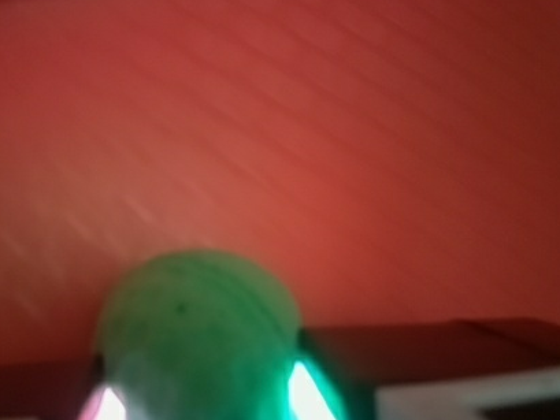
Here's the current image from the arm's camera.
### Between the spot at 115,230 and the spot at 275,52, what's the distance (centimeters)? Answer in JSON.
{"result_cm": 5.3}

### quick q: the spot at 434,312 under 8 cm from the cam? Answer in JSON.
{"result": false}

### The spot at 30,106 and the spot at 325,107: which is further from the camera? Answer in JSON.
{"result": "spot at 325,107"}

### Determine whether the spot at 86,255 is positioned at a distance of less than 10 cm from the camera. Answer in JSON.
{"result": true}

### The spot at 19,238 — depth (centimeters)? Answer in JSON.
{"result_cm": 8.0}

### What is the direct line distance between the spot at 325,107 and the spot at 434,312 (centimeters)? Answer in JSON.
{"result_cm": 5.4}

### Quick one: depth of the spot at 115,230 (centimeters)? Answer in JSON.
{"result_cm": 8.6}

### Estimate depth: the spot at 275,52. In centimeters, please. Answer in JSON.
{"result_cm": 10.3}

